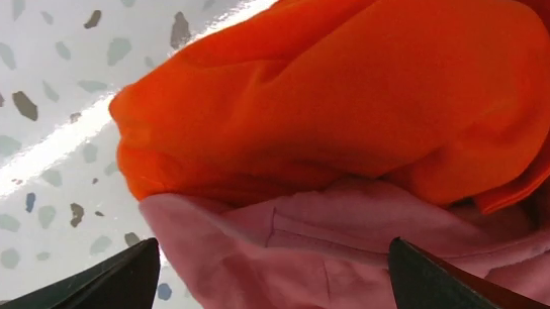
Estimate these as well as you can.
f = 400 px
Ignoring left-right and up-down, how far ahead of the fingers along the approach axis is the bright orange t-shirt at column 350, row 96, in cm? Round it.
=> Approximately 3cm.
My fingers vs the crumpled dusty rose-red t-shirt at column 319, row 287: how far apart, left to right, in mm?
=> Right 26mm.
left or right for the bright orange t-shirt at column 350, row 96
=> Right.
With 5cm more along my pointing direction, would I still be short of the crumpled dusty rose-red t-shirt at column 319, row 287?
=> No.
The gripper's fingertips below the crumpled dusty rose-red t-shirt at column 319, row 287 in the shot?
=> No.
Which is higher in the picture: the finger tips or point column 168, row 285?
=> The finger tips.
